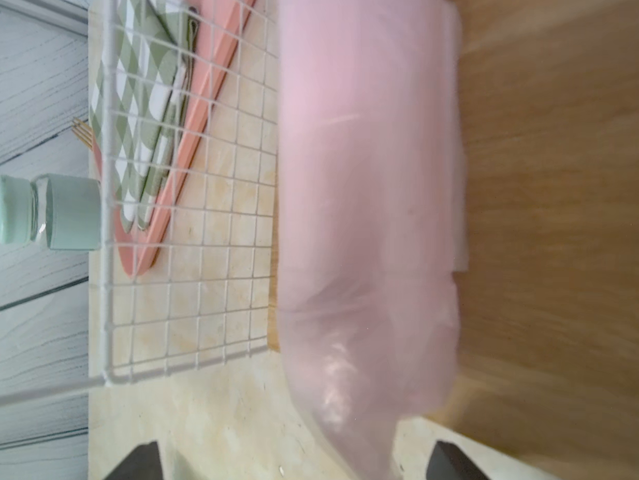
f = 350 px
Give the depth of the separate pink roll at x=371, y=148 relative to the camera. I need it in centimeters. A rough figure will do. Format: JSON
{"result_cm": 8}

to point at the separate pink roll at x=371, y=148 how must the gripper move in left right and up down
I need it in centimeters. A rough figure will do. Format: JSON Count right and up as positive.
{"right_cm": 2, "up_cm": 7}

